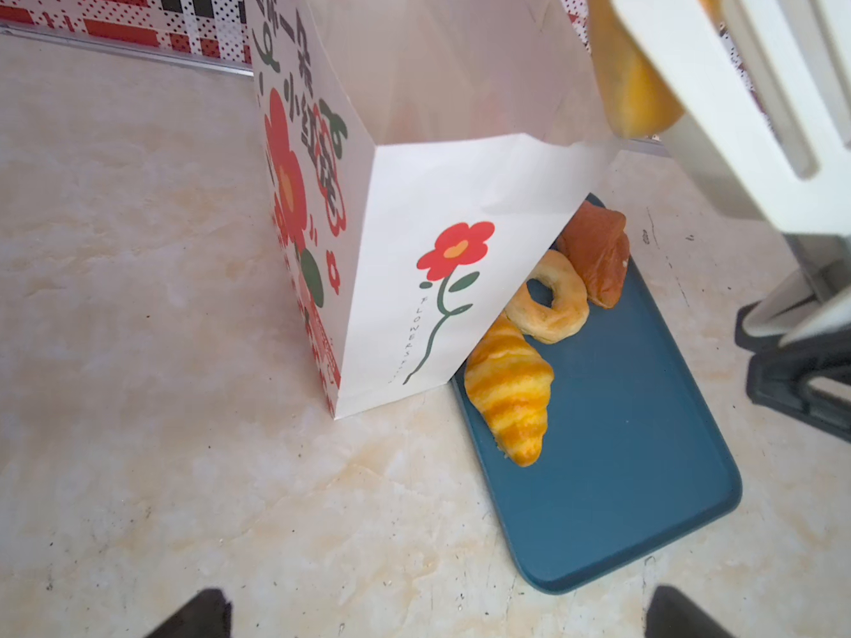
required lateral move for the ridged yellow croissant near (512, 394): right
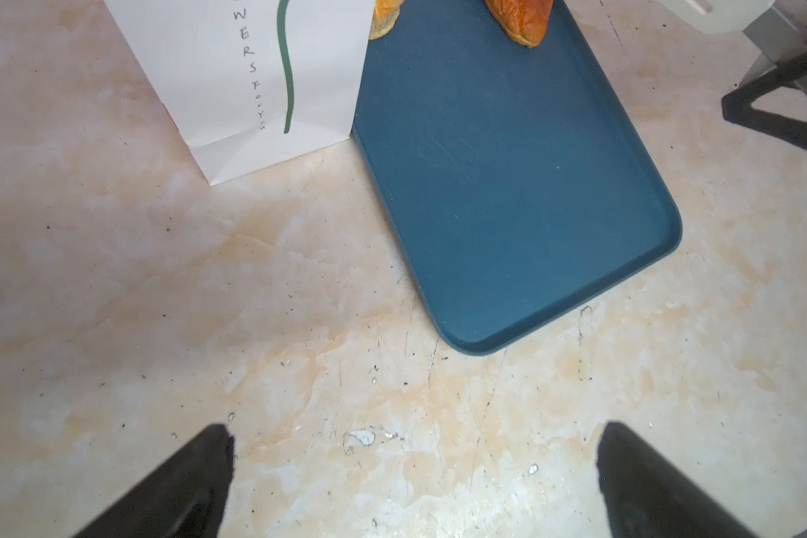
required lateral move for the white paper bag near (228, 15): left
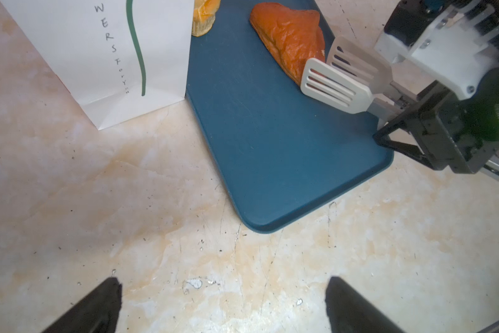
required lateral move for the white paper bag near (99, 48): left
